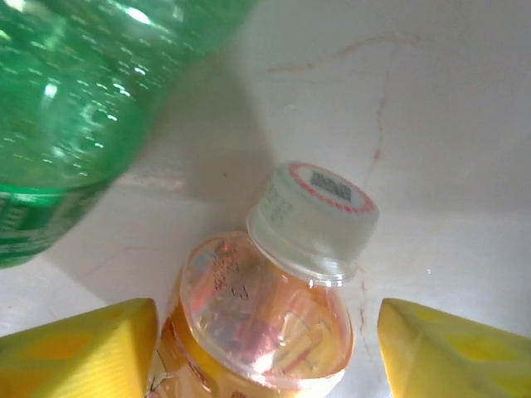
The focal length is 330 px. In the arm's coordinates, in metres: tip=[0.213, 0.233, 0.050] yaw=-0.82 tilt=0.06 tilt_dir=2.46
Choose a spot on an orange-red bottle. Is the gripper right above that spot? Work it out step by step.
Orange-red bottle: pixel (265, 323)
Going straight down, the gripper lands at: (268, 315)
Gap right in the image ≈ 0.001 m
Gap up in the image ≈ 0.005 m (measured parallel to the ground, though from here the point appears below the landing spot)
Image right, in the arm's axes = (cos(yaw), sin(yaw)) = (cos(-0.82), sin(-0.82)) = (0.682, -0.731)
Image up, in the arm's axes = (-sin(yaw), cos(yaw)) = (0.731, 0.682)
Move = gap right · image right + gap up · image up = 0.001 · (0.682, -0.731) + 0.005 · (0.731, 0.682) = (0.004, 0.003) m
New position = tip + move = (0.213, 0.233) + (0.004, 0.003) = (0.217, 0.236) m
Length of the move = √(0.004² + 0.003²) = 0.005 m
Lined up (within 0.02 m)? 0.005 < 0.02, so yes
